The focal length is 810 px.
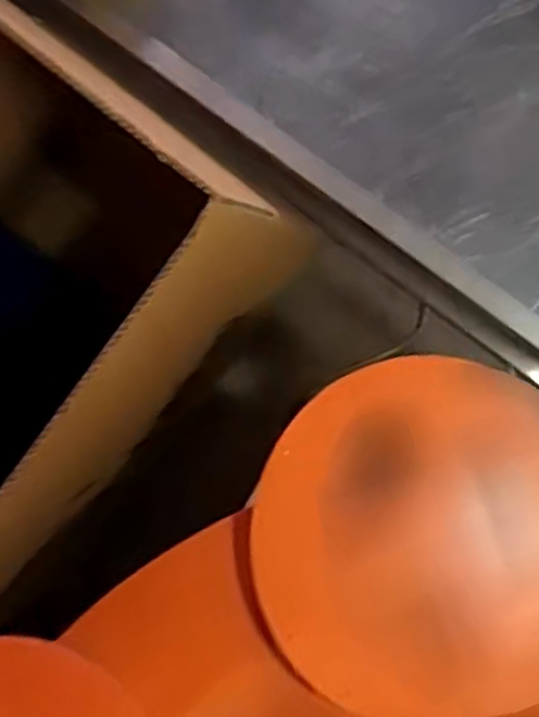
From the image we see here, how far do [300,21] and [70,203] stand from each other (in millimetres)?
478

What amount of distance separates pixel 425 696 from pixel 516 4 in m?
0.642

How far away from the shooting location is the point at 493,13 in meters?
0.776

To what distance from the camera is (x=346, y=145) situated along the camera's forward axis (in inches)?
31.08

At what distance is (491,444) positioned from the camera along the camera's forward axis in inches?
26.46

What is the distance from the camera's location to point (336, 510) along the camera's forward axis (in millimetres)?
667

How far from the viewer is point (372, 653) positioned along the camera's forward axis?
0.659 meters

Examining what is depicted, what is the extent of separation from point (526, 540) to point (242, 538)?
0.225 metres

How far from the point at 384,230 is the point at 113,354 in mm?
287

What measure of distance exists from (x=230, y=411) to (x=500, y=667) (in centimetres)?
61.1

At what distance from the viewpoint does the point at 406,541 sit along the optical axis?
66.9cm

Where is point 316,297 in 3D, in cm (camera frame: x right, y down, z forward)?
(7.2, -9.3, 117.4)

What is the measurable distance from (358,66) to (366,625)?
20.08 inches

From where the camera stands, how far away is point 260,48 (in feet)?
2.624

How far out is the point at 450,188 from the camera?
77.6 cm

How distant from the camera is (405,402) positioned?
66.9cm

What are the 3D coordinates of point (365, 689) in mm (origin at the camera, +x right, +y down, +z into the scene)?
(78, 244, 664)

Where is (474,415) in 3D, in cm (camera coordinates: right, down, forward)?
(17.1, 4.5, 67.3)
